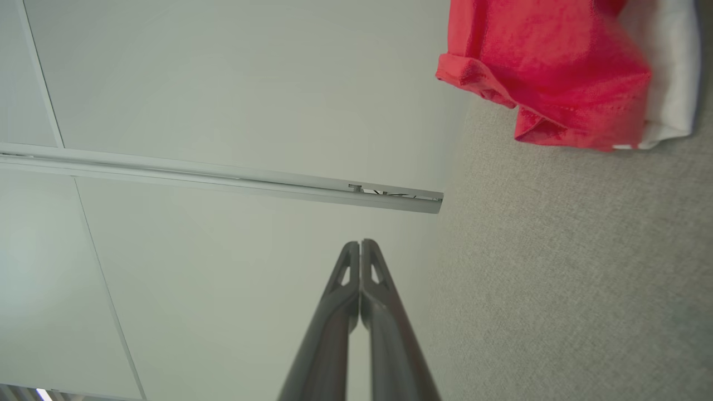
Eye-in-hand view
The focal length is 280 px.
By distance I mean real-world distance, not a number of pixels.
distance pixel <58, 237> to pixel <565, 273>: 1.26m.
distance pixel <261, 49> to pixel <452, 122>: 0.48m.
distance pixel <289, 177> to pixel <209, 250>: 0.35m.
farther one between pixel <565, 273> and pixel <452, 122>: Pixel <452, 122>.
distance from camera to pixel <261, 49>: 0.62m.
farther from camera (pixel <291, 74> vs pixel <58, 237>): Pixel <58, 237>.
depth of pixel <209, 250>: 0.84m.
